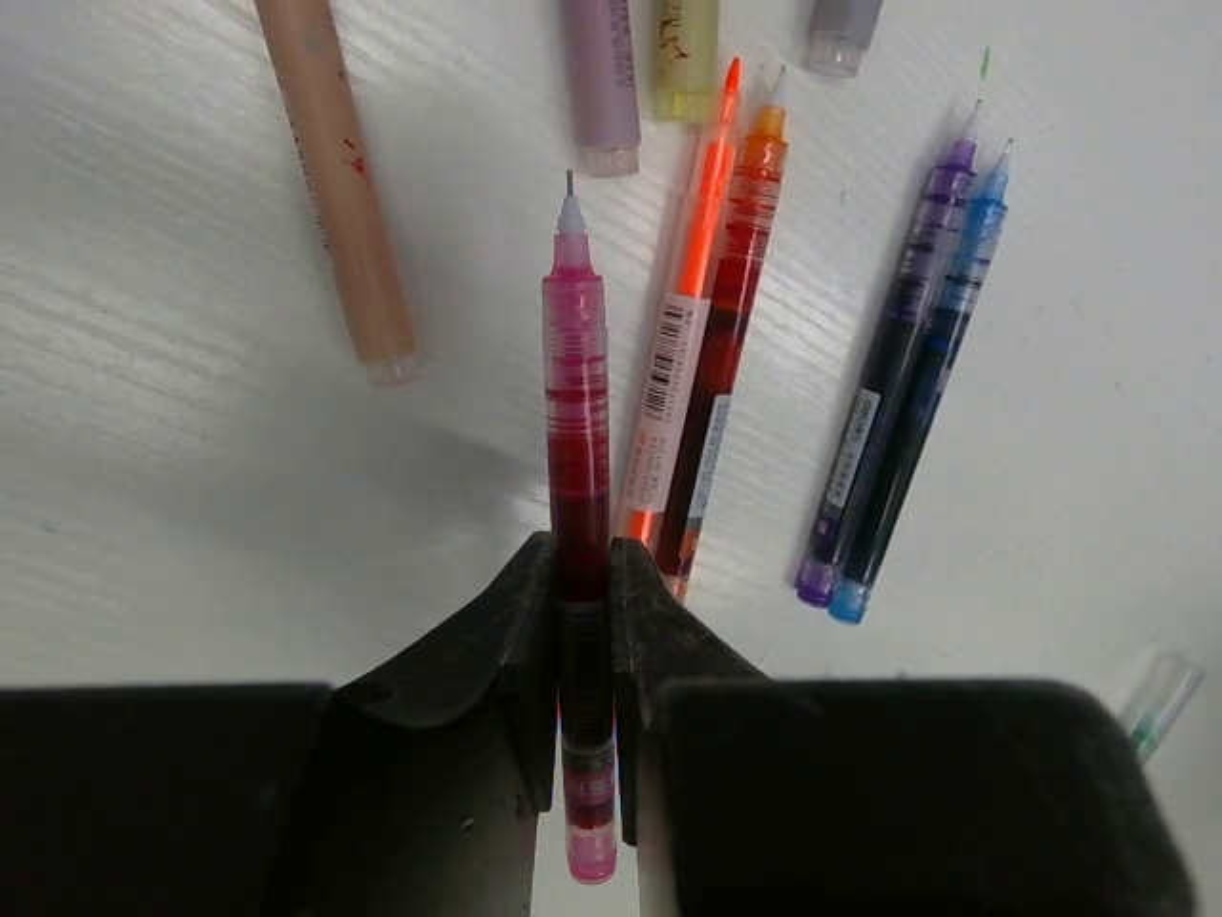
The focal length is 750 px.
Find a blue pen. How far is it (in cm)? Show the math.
Position in the image: (986, 211)
Edges: (846, 621), (1010, 147)
Span in pixels = sqrt((1010 - 846)^2 + (621 - 147)^2) = 502 px
Real span ≈ 12.0 cm
Distance = focal length * real span / span in pixels = 750 * 12.0 / 502 = 17.9 cm
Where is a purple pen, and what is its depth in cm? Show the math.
Position in the image: (600, 65)
Edges: (572, 90), (635, 84)
Span in pixels = sqrt((635 - 572)^2 + (90 - 84)^2) = 63 px
Real span ≈ 1.1 cm
Distance = focal length * real span / span in pixels = 750 * 1.1 / 63 = 13.1 cm
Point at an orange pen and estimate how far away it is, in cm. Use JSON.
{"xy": [684, 306], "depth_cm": 15.2}
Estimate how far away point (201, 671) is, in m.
0.159
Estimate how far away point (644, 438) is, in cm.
16.3
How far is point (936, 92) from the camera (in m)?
0.159
